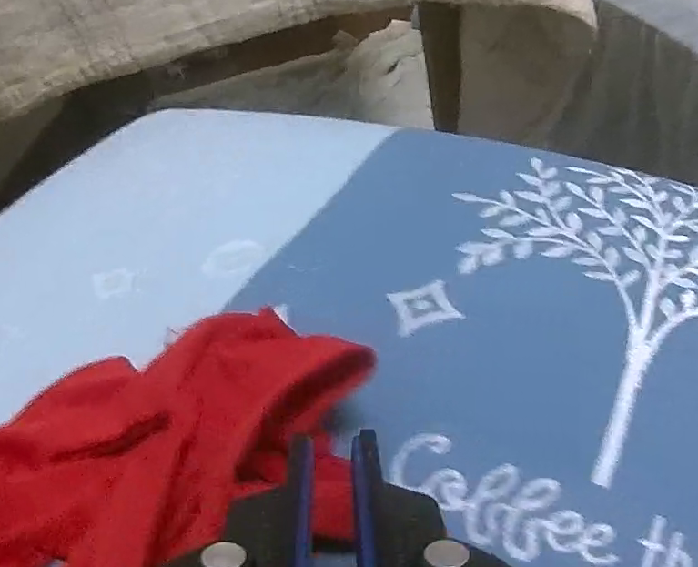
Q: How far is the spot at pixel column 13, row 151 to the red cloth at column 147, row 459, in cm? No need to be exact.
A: roughly 171 centimeters
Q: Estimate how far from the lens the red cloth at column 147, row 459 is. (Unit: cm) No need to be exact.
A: Looks like 16 centimeters.
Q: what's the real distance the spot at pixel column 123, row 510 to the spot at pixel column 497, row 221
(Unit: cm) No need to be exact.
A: approx 21 centimeters
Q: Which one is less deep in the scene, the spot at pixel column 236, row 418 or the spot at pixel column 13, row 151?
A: Going with the spot at pixel column 236, row 418.
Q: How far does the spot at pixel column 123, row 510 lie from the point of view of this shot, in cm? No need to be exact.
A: Its depth is about 15 centimeters.
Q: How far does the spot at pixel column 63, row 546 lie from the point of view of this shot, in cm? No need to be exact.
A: It's about 16 centimeters away.
